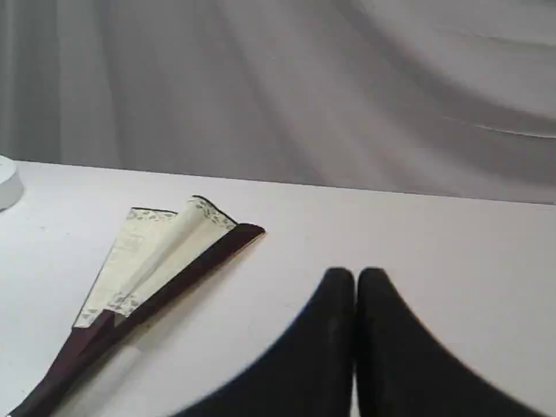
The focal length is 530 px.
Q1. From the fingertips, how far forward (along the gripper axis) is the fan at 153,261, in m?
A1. 0.326 m

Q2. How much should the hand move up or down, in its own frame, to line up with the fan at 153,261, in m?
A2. 0.163 m down

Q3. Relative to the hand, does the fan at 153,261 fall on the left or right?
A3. left

